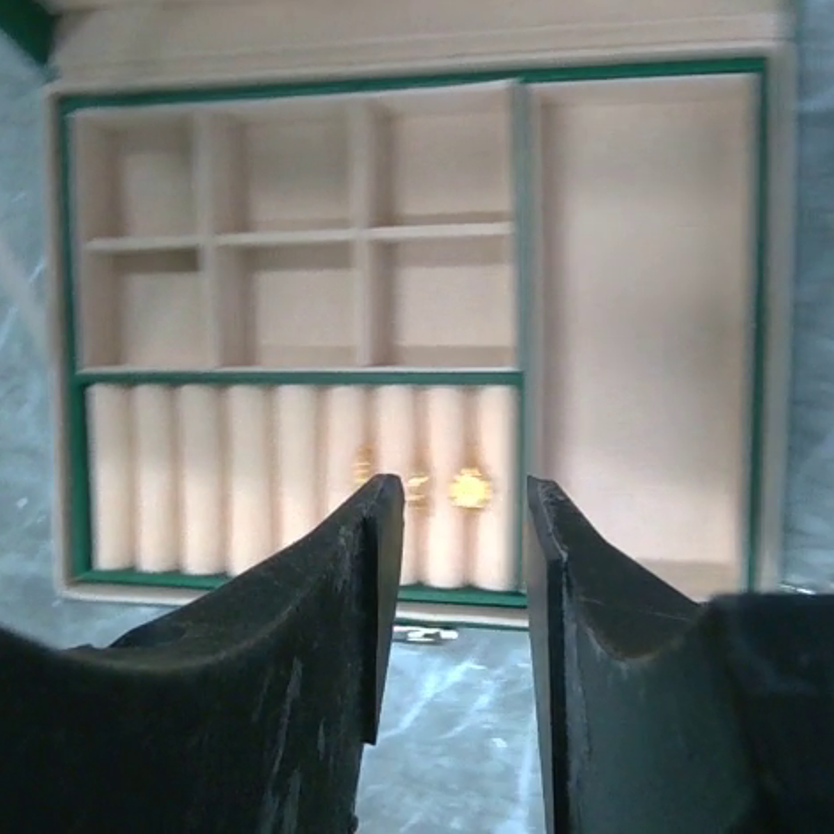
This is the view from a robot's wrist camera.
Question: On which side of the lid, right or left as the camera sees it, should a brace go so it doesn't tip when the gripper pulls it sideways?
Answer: right

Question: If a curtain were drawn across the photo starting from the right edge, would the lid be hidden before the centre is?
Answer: no

